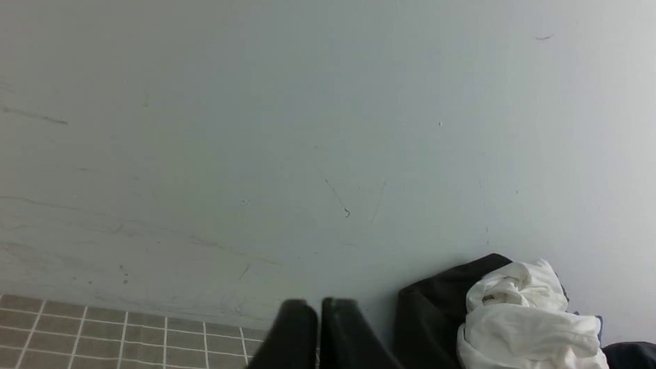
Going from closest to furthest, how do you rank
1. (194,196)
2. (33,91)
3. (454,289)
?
(33,91)
(194,196)
(454,289)

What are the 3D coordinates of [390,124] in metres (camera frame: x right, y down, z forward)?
(0.077, -0.074, 0.780)

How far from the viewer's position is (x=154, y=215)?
75.3cm

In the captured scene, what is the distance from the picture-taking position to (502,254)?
893mm

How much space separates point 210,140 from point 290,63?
130 mm

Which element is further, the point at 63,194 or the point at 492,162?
the point at 492,162

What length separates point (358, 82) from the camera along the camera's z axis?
29.50 inches

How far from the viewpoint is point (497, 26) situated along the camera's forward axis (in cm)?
76.7

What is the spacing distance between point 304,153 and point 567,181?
37.3 cm

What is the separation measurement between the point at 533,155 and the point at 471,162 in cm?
8.8

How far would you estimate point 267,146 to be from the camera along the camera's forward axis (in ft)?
2.469

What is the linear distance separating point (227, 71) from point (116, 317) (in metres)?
0.335

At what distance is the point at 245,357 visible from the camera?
772mm

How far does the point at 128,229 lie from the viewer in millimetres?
753

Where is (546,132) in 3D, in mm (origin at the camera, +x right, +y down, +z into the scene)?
(286, -69, 839)

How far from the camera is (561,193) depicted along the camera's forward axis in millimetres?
880

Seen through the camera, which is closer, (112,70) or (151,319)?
(112,70)

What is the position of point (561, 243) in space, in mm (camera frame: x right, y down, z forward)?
(332, 85, 910)

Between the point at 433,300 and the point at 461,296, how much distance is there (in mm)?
39

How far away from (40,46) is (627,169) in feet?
2.511

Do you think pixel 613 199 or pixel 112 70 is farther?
pixel 613 199

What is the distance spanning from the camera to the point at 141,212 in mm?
748

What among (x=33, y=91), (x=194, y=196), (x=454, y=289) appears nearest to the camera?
(x=33, y=91)
